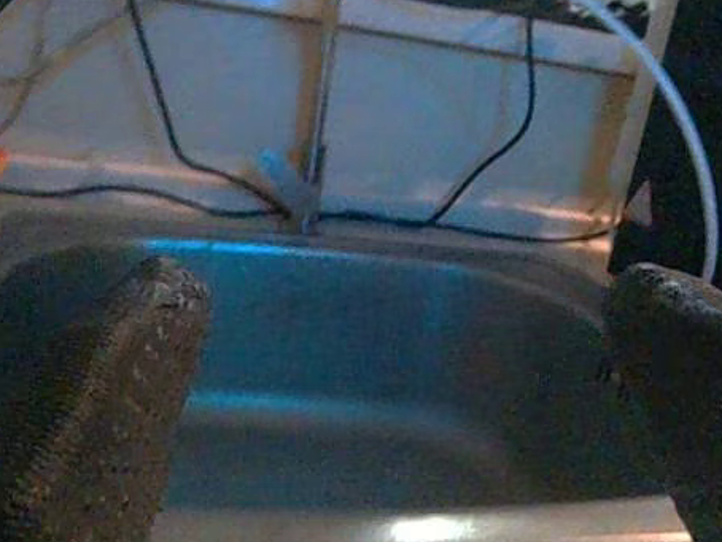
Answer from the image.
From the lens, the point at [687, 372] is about 0.082 metres away.
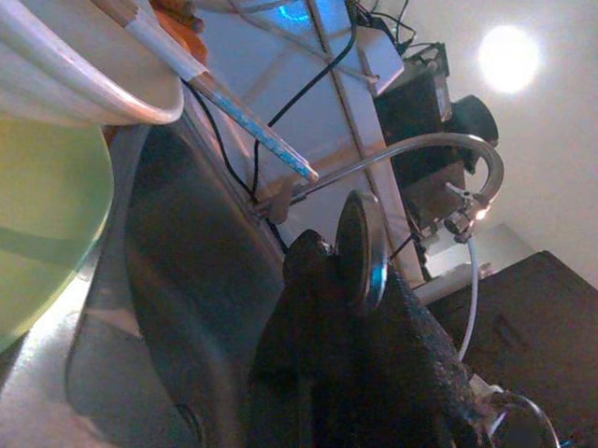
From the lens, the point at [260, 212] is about 0.563 metres away.
